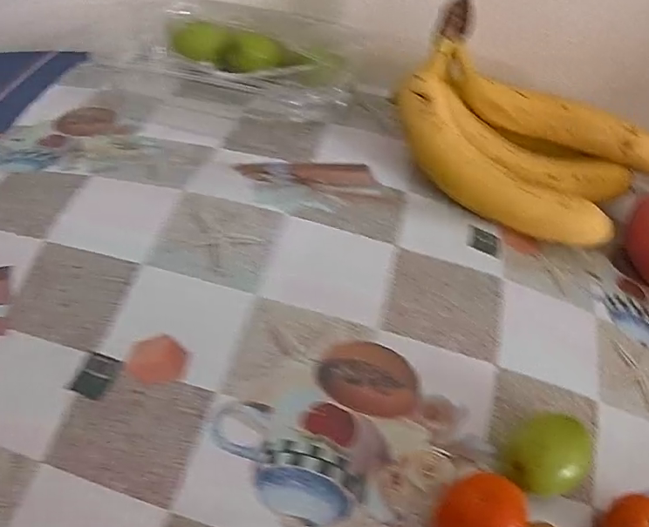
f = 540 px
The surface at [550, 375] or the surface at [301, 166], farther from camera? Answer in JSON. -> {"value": "surface at [301, 166]"}
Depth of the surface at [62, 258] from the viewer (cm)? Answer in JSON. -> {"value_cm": 28.6}
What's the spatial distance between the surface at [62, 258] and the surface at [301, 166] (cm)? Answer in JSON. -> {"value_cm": 16.8}
